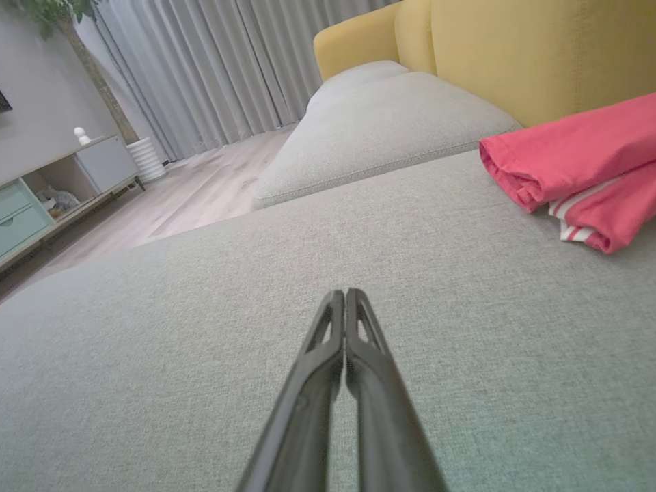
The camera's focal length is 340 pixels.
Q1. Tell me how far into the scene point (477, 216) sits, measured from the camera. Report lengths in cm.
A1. 27

